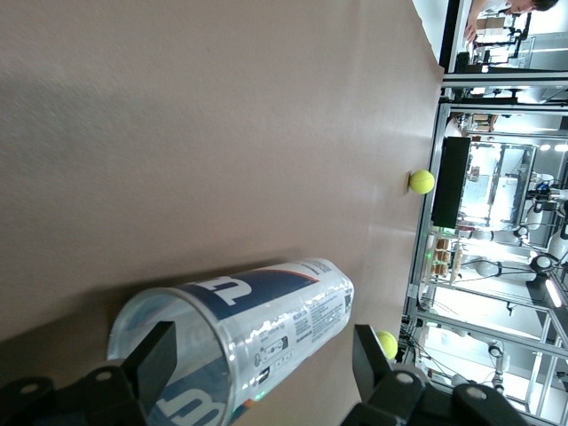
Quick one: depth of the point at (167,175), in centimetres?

approx. 18.3 cm

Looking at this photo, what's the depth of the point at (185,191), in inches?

approx. 7.8 in

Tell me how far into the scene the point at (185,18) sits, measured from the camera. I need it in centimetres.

approx. 17.6 cm

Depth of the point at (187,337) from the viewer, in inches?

approx. 7.8 in

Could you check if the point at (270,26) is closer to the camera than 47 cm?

yep

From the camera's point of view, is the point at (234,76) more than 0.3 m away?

nope

